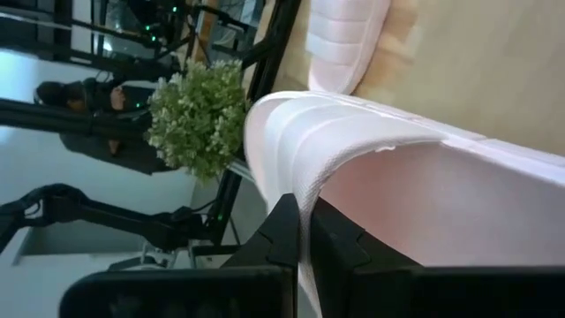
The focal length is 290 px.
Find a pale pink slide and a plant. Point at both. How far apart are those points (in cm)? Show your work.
Pale pink slide: at (346, 20), depth ≈ 30.7 cm
Plant: at (199, 104), depth ≈ 39.2 cm
Offset in the image plane ≈ 19.7 cm
Depth offset = 39.2 - 30.7 = 8.5 cm
Total distance = √(offset in the image plane² + depth offset²) = √(19.7² + 8.5²) = 21.5 cm
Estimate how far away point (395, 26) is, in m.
0.309
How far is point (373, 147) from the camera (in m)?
0.096
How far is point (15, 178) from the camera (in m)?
3.198
